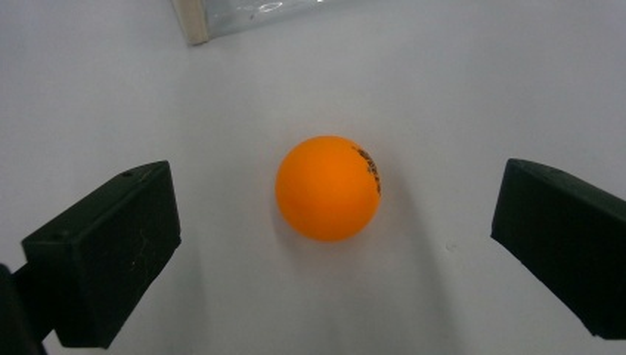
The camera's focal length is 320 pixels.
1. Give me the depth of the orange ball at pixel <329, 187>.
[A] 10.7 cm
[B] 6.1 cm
A
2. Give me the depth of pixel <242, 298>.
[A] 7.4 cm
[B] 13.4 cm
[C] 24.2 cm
B
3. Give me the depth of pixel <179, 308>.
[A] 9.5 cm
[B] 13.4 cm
B
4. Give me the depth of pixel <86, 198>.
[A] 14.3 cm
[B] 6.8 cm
B
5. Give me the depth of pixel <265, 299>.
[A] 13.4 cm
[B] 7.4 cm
A
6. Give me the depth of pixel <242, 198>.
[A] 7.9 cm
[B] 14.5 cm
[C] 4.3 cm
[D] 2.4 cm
B
